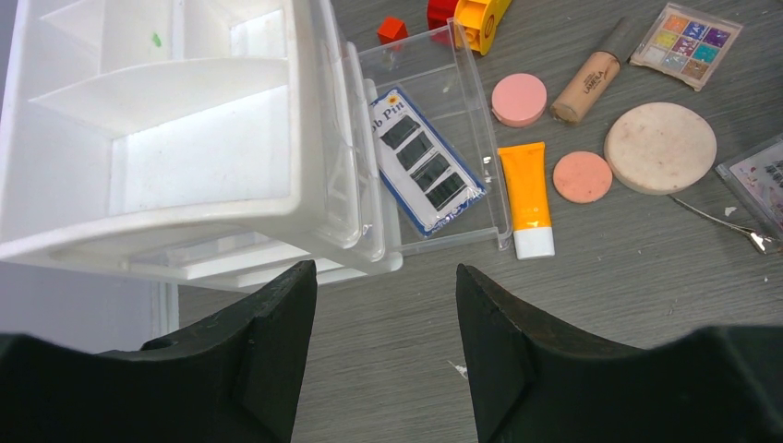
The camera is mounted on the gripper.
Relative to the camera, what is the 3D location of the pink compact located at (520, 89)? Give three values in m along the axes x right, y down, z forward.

(0.134, -0.140, 0.413)

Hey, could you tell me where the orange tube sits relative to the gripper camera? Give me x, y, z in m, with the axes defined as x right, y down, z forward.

(0.130, -0.067, 0.401)

